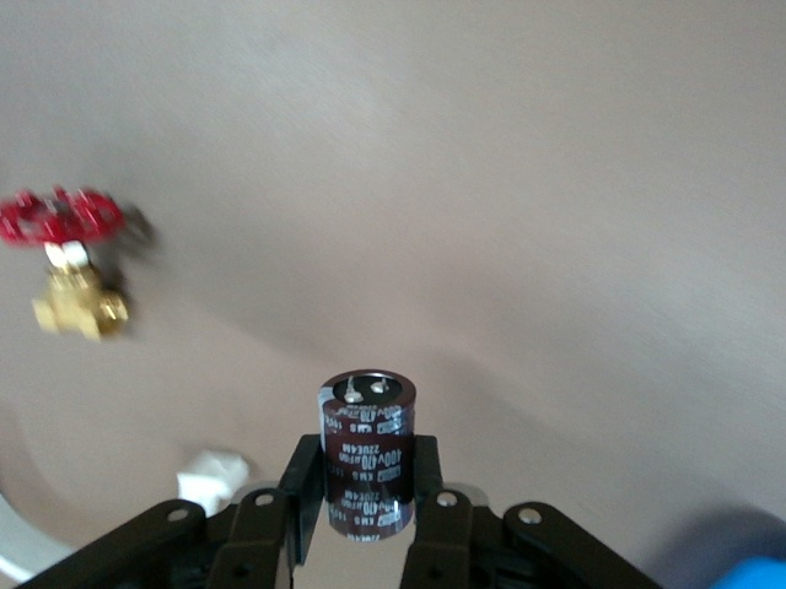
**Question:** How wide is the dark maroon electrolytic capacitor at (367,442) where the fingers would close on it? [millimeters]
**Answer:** 27 mm

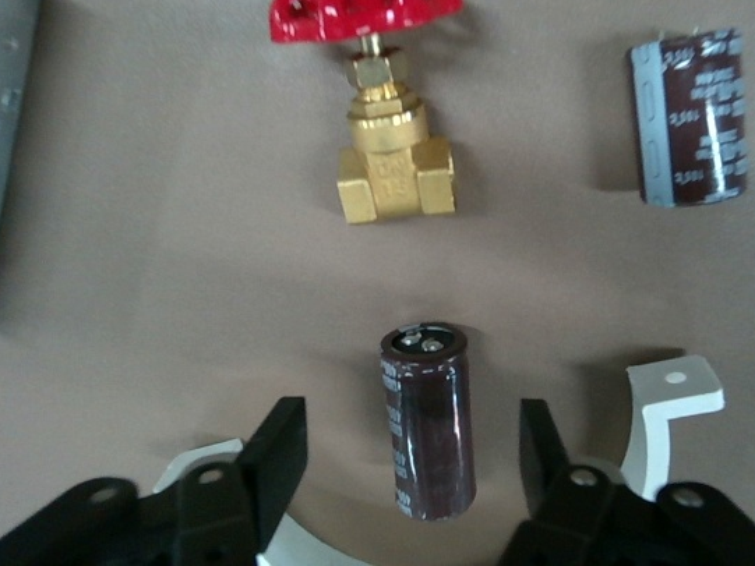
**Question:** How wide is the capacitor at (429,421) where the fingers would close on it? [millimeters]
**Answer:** 28 mm

